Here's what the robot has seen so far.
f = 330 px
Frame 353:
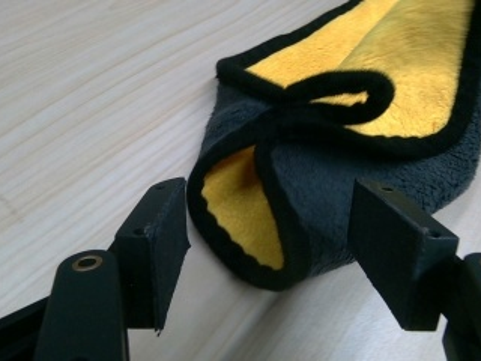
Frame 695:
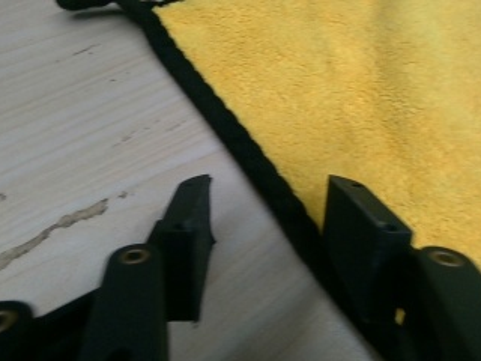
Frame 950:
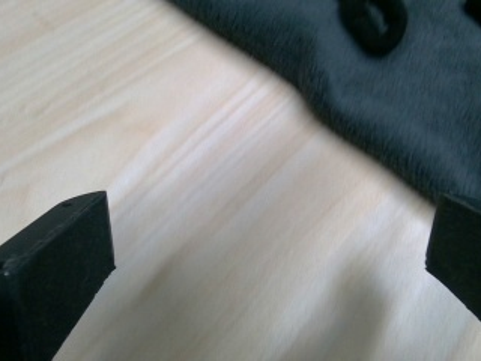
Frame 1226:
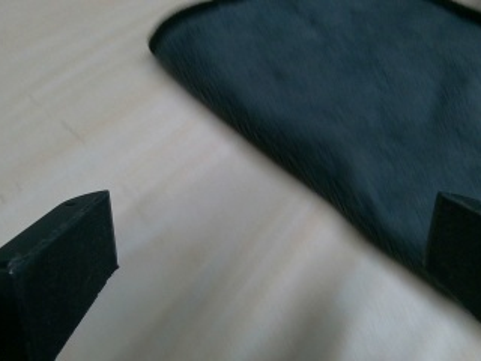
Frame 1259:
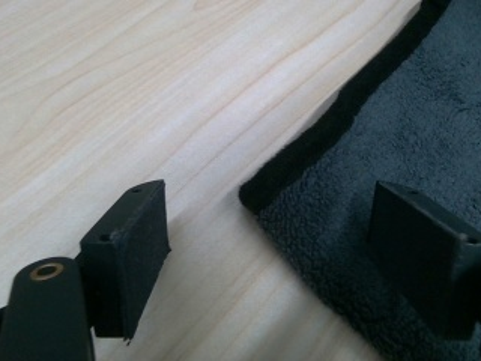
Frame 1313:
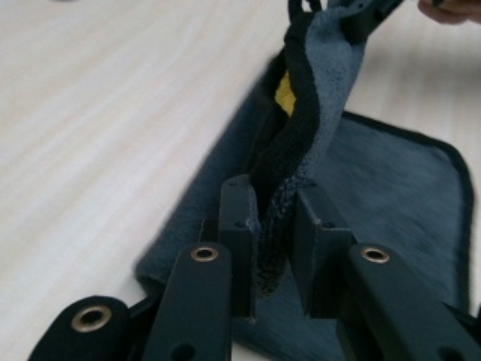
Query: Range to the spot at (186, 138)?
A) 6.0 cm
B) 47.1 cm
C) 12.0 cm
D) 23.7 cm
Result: D)
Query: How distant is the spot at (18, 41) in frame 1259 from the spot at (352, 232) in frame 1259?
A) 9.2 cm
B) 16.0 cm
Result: B)
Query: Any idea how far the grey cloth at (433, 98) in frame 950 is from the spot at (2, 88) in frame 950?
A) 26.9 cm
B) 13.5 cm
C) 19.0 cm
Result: C)
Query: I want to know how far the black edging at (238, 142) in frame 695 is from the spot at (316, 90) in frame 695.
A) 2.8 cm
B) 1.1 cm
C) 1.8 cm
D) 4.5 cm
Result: D)
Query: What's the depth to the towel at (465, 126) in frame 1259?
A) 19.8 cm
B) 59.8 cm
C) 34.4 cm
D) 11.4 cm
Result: D)
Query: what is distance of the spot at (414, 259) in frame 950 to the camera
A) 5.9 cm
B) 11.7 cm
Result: B)
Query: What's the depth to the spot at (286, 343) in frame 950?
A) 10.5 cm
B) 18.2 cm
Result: A)
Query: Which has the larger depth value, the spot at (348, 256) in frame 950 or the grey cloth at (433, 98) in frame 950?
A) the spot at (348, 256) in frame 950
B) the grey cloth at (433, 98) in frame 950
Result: B)
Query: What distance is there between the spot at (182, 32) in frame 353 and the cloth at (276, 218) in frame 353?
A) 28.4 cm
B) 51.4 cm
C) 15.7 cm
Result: C)
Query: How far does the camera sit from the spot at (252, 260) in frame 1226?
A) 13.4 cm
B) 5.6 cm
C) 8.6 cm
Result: A)
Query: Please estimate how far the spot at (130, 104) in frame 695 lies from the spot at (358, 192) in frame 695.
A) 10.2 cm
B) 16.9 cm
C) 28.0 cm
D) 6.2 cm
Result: A)
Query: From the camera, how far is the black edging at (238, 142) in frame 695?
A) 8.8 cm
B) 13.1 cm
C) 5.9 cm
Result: B)
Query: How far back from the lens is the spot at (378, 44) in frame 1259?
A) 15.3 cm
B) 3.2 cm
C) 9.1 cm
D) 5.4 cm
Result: A)
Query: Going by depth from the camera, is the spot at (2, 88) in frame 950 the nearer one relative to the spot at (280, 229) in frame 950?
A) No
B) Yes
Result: A)
